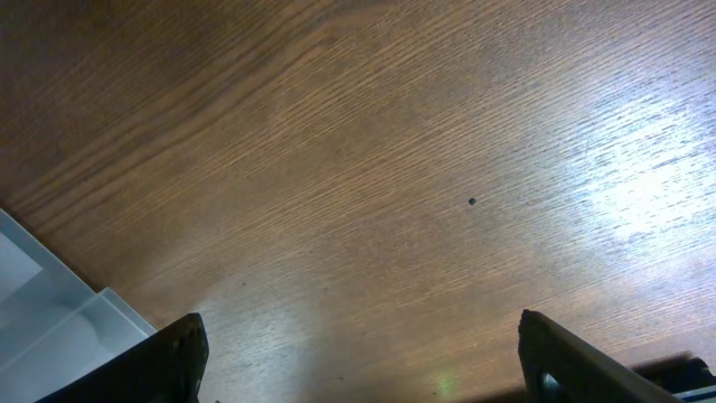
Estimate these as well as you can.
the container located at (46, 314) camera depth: 29.2 cm
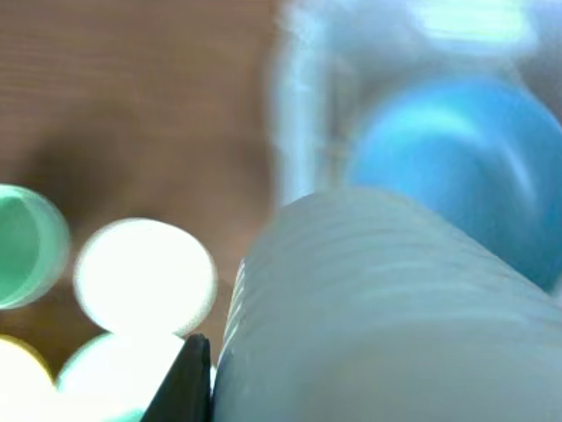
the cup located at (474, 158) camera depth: 40.9 cm
